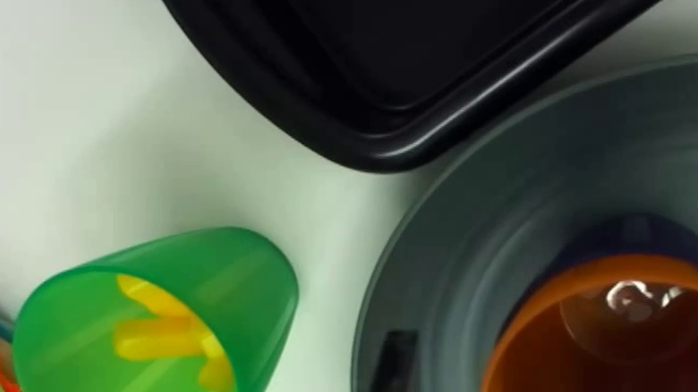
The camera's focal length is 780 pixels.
Prompt: What's the depth to the surface at (335, 58)? In m, please. Tell me briefly.
Response: From where the picture was taken, the surface at (335, 58) is about 0.283 metres away.

Prompt: Estimate depth: the surface at (150, 277). In m, please. Tell me briefly.
Response: Looking through the camera, the surface at (150, 277) is about 0.243 metres away.

Prompt: Quick sanity check: the surface at (681, 369) more than 0.18 metres out from the camera?
Response: Yep.

Prompt: Where along the depth axis is the blue cup located at (644, 234), counting from the camera? In m, please. Tell me briefly.
Response: In camera coordinates, the blue cup located at (644, 234) has a depth of 0.229 metres.

Prompt: How far back from the lens is the surface at (687, 72)? In m, please. Tell me briefly.
Response: The surface at (687, 72) sits 0.227 metres from the camera.

Prompt: distance camera the surface at (660, 146)
In m, please. Tell me briefly.
Response: The range from the camera to the surface at (660, 146) is 0.249 metres.

